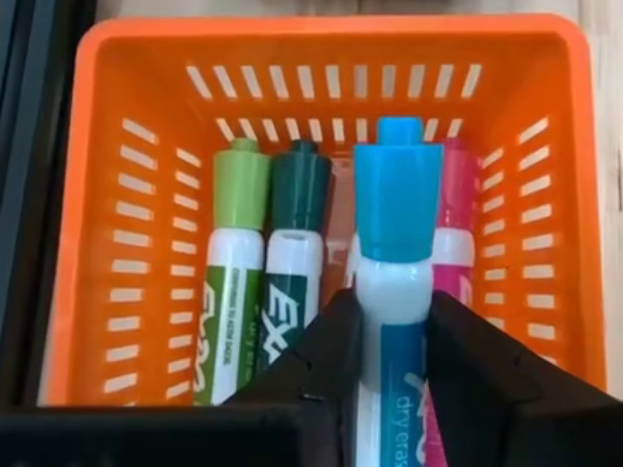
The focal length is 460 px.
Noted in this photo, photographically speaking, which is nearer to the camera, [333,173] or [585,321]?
[585,321]

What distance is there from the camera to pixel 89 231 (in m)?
0.108

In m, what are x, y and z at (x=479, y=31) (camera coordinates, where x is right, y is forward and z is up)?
(0.037, 0.097, 0.044)

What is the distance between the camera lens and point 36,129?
15.4 centimetres

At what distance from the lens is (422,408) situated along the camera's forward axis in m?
0.092

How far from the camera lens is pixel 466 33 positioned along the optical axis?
0.098 m

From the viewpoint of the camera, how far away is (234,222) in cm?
13.8

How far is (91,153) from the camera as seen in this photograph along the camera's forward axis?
10.8cm

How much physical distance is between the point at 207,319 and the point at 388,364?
65mm

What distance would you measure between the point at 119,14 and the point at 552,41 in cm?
14.8

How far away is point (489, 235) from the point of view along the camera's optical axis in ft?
0.431

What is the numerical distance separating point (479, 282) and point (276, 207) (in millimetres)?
66

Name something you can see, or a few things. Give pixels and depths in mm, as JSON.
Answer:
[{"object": "orange basket", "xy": [123, 160], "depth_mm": 119}]

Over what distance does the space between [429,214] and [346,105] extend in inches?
2.08

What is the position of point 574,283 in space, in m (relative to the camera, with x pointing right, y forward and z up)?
(0.054, 0.090, -0.010)

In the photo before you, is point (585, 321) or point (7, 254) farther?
point (7, 254)

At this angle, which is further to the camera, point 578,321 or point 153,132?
point 153,132

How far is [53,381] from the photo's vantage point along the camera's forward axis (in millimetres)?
102
